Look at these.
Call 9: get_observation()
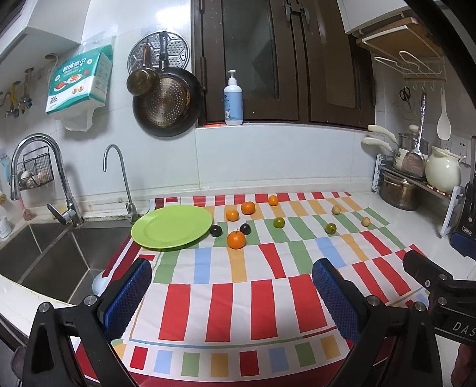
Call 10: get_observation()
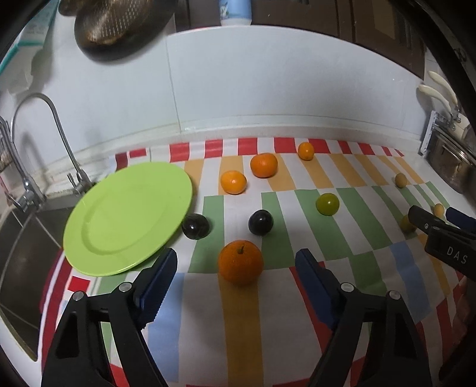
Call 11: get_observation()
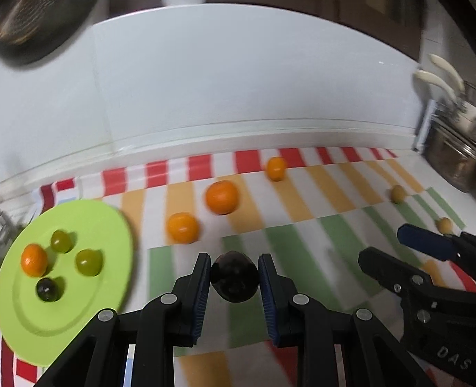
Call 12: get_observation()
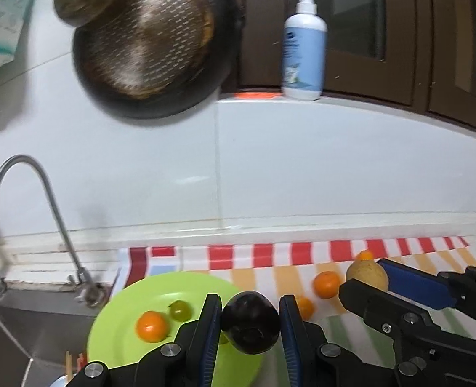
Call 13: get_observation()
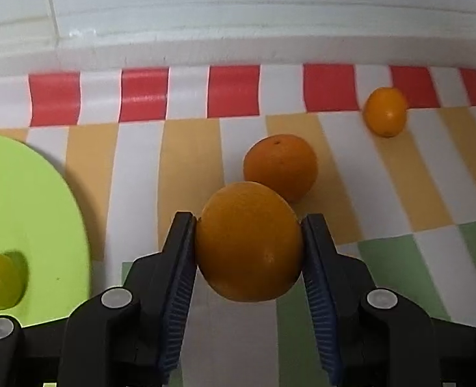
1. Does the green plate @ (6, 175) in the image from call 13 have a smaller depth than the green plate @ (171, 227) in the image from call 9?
Yes
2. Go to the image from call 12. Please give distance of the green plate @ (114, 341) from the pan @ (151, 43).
36.0 centimeters
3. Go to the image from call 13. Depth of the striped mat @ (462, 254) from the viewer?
21.0 centimeters
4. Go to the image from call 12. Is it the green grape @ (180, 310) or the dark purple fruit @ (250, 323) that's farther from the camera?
The green grape
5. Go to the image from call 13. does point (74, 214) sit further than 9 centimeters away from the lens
Yes
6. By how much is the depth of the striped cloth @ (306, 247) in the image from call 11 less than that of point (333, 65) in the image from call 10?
3.7 centimeters
